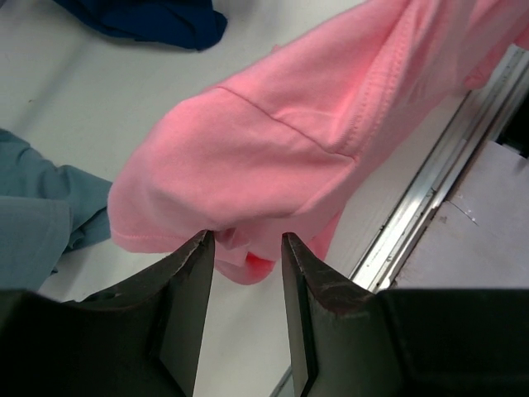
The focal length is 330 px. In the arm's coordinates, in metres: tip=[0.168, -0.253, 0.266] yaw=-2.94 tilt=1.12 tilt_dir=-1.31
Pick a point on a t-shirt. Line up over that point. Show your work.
T-shirt: at (273, 141)
Spot straight below the gripper: (246, 238)
Error right in the picture ≈ 0.016 m
Error up in the picture ≈ 0.030 m
Picture right, in the arm's axes = (cos(yaw), sin(yaw)) = (cos(-2.94), sin(-2.94)) = (-0.980, -0.200)
Picture up, in the arm's axes = (-sin(yaw), cos(yaw)) = (0.200, -0.980)
Move = error right * picture right + error up * picture up = 0.016 * (-0.980, -0.200) + 0.030 * (0.200, -0.980) = (-0.010, -0.033) m
Goal = tip + move = (0.168, -0.253) + (-0.010, -0.033) = (0.158, -0.286) m
Distance to move = sqrt((-0.010)^2 + (-0.033)^2) = 0.034 m
Lined up to begin with (within 0.02 m)? 0.034 >= 0.02, so no
